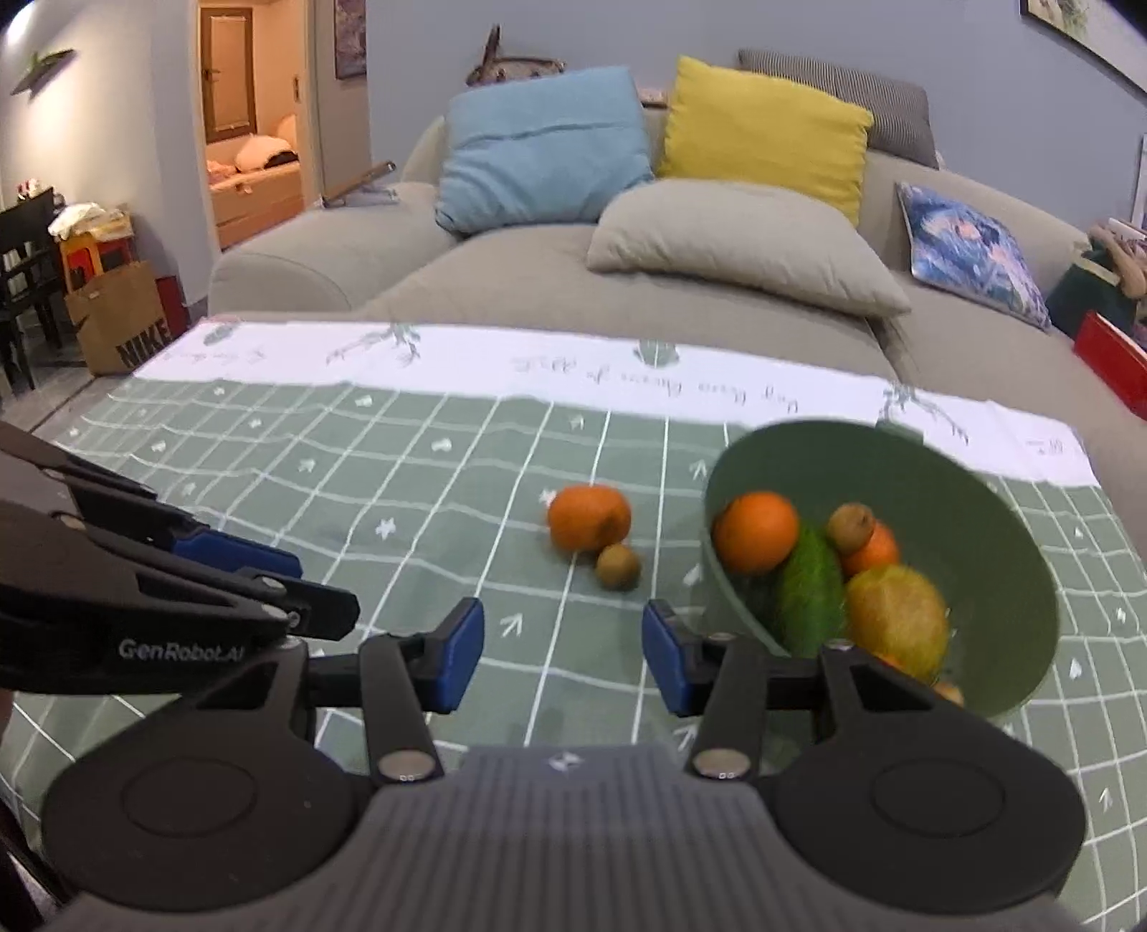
> If this photo were flipped vertically, top to bottom, would the green cucumber be on the right or left side of the orange located at (588,517)?
A) right B) left
A
> To place a cup beside the green cucumber on the side away from the orange located at (588,517), should it go left or right of the green cucumber in the image?
A) left B) right
B
